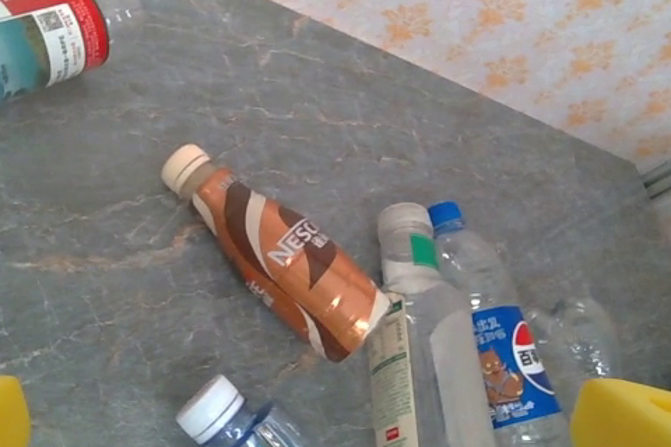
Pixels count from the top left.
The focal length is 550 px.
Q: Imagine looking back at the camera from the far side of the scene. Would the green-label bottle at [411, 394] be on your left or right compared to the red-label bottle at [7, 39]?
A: Left.
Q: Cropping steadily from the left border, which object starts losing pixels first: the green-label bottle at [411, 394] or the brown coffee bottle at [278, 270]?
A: The brown coffee bottle.
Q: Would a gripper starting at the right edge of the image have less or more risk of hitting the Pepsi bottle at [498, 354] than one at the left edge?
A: More.
